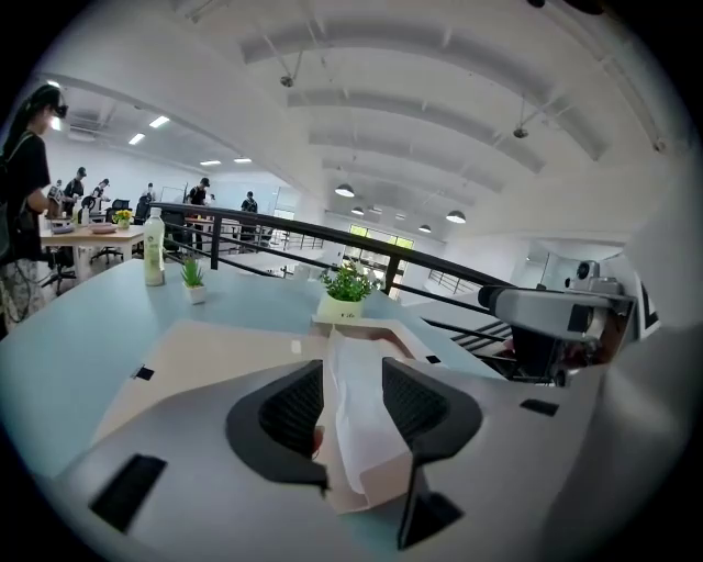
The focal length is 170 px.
measured distance point (438,188) to the paper at (358,423) = 614 cm
point (473,147) camera range = 261 cm
further back: point (264,305) or point (294,134) = point (294,134)
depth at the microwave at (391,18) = microwave not found
